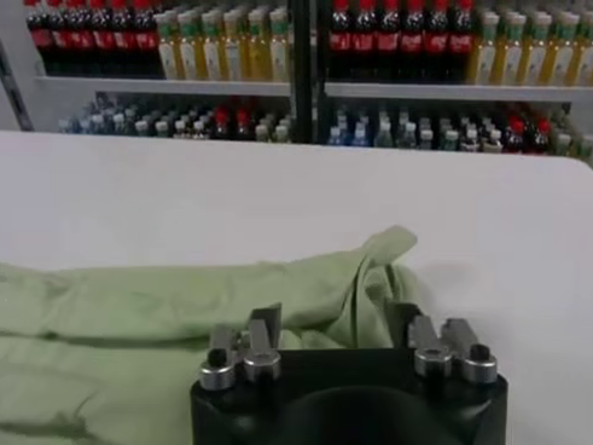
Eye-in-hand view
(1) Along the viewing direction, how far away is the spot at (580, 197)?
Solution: About 45.5 centimetres
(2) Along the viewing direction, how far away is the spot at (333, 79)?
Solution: About 123.2 centimetres
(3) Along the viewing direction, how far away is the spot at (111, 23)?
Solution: About 129.1 centimetres
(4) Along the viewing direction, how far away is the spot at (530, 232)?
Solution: About 40.4 centimetres
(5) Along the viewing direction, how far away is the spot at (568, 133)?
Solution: About 126.8 centimetres
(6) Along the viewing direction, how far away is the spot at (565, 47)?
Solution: About 109.7 centimetres
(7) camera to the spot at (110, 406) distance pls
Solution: About 25.5 centimetres
